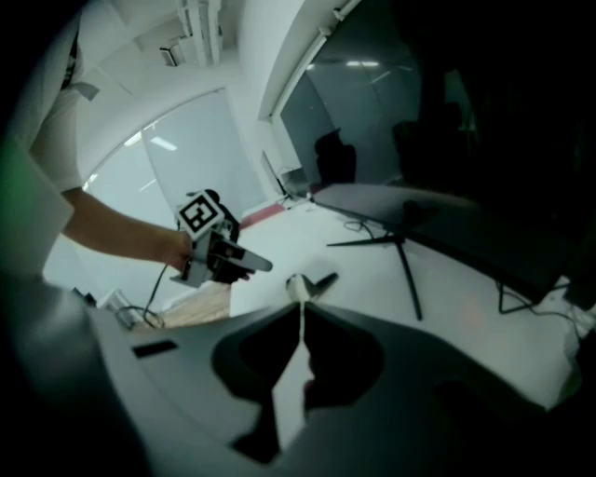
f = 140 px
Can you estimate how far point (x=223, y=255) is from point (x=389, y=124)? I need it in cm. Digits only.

32.2

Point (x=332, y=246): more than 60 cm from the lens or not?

no

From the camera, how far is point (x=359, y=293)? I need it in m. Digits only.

0.274

